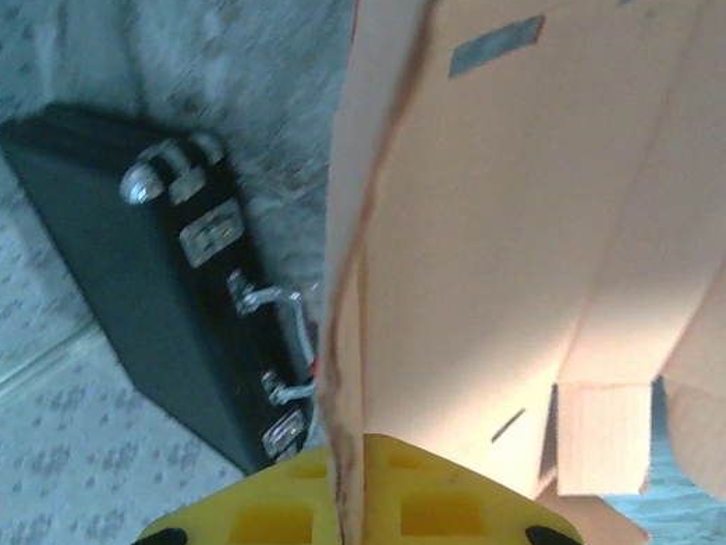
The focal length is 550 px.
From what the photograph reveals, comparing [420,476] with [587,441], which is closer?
[420,476]

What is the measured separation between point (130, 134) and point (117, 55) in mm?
62

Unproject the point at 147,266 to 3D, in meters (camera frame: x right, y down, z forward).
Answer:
(-0.133, -0.004, 0.331)

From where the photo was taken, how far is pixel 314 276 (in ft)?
1.13

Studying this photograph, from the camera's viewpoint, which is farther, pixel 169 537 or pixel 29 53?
pixel 29 53

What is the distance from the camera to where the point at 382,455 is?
0.08 metres

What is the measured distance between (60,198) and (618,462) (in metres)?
0.36

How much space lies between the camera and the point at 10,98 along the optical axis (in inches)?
18.29

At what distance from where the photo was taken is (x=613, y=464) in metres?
0.21

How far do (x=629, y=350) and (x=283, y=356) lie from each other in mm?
268

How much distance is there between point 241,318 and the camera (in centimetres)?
36.6

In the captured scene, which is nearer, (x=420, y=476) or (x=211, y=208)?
(x=420, y=476)

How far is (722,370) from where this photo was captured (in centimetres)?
19.6

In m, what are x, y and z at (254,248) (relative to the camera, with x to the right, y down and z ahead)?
(-0.073, -0.016, 0.363)

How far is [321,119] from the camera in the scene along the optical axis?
259mm

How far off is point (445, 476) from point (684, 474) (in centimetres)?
22.0

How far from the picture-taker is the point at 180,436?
0.79 m

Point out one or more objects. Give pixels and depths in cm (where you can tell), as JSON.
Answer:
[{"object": "cardboard wall", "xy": [514, 205]}, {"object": "black case", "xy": [138, 261], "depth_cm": 33.5}]
